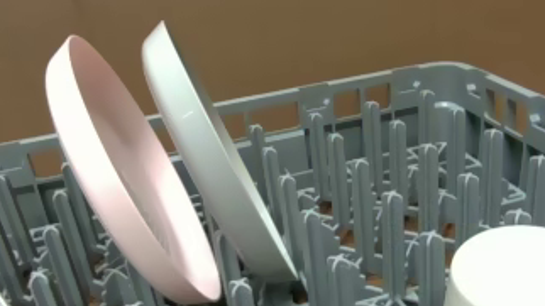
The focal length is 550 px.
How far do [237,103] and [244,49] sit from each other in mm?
103

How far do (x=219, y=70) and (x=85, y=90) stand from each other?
0.300 metres

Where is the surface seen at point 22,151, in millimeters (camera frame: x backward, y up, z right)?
(-484, 1, -220)

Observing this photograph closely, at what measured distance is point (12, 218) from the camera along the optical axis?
1.515 feet

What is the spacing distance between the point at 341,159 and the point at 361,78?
103 mm

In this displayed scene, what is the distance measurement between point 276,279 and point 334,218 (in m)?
0.174

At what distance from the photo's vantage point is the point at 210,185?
271 mm

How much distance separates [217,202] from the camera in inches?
10.76

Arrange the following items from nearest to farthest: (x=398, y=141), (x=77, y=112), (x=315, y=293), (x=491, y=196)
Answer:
(x=77, y=112) < (x=315, y=293) < (x=491, y=196) < (x=398, y=141)

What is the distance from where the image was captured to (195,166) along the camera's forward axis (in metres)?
0.270

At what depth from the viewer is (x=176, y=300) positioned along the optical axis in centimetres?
29.1

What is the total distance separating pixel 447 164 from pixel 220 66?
0.840ft

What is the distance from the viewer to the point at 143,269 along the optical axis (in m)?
0.276

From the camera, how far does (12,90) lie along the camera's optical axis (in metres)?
0.591

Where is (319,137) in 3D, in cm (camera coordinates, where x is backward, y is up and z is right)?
(-53.5, 1.4, 4.5)

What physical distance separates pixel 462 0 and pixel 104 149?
462 millimetres

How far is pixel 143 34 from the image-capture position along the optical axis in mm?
578

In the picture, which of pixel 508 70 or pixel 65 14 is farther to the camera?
pixel 508 70

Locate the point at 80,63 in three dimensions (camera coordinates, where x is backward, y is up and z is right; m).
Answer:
(-0.325, 0.053, -0.113)

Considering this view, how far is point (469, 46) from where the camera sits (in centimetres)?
60.7

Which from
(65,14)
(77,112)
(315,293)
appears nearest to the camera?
(77,112)

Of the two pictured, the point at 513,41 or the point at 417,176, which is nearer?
the point at 417,176

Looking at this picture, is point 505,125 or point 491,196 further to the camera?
point 505,125
